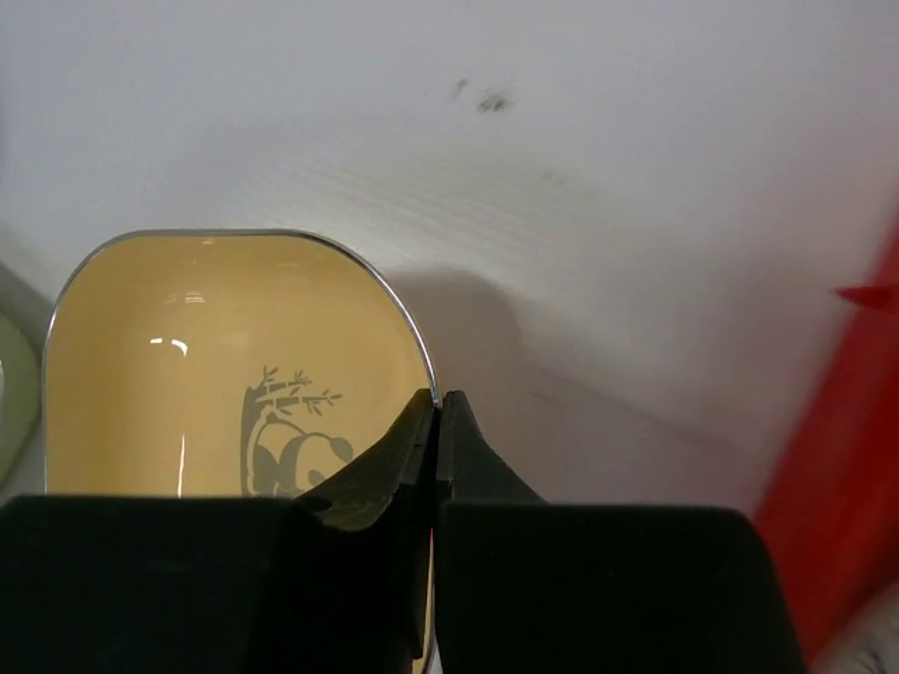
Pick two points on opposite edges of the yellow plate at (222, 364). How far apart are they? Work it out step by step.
Actual size ≈ 12.1 cm
Opposite edges: (45, 364), (430, 364)
Apparent size = 430 - 45 = 385 px
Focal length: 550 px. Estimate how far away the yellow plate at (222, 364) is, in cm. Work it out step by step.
Depth = focal length * actual size / apparent size = 550 * 12.1 / 385 = 17.3 cm
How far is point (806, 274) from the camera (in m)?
0.199
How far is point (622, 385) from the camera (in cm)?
21.2
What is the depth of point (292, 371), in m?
0.180
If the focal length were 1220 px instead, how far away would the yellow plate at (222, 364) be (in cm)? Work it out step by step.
Depth = focal length * actual size / apparent size = 1220 * 12.1 / 385 = 38.3 cm
